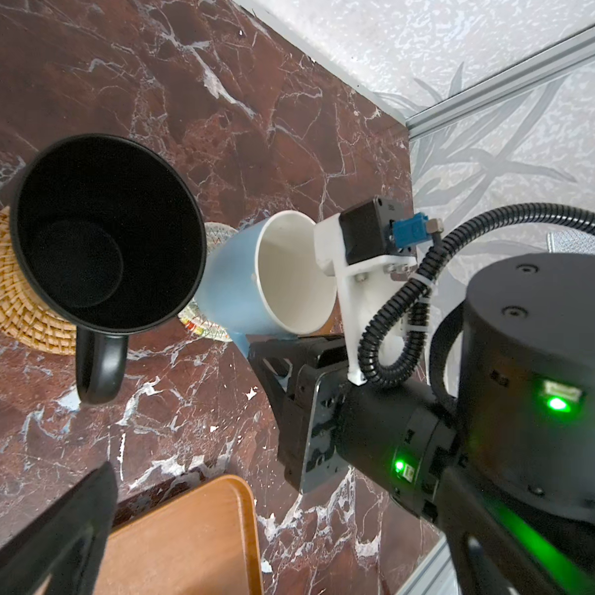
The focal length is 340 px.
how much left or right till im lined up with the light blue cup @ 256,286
Left by 1.1 cm.
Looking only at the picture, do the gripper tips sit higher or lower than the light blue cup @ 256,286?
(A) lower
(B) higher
A
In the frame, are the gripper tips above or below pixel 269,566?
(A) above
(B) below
A
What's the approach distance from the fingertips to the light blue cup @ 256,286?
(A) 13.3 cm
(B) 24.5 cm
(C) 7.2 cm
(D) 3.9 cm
A
